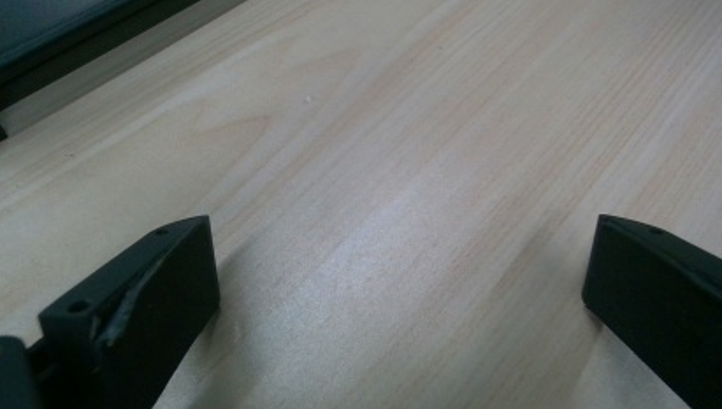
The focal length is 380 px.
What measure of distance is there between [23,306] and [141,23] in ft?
0.396

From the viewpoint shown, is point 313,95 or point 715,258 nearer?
point 715,258

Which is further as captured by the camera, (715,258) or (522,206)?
(522,206)

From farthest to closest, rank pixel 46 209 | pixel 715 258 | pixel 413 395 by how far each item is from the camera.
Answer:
pixel 46 209 > pixel 413 395 > pixel 715 258

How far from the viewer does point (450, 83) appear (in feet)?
0.480

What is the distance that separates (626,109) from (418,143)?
0.078m

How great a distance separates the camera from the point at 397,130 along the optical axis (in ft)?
0.446

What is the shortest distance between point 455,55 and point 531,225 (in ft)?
0.257

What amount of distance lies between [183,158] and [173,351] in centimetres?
7.9

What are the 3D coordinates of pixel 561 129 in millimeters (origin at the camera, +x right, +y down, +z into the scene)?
(72, -27, 136)

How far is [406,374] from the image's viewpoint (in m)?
0.097

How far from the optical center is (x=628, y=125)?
0.135 m

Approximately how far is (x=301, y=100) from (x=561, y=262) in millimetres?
104

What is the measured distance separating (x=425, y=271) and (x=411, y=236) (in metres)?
0.012

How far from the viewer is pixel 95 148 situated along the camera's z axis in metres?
0.135

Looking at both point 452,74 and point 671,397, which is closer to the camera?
point 671,397

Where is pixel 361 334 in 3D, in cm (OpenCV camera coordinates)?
(0.0, 3.5, 10.3)

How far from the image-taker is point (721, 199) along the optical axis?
11.9 cm

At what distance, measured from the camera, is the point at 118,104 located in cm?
14.4

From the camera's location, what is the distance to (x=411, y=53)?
0.509ft

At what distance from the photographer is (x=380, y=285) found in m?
0.109

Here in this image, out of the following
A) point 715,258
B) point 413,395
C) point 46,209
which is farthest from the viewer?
point 46,209

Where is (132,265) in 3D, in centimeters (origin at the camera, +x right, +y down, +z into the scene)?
(-3.9, 1.0, 6.5)
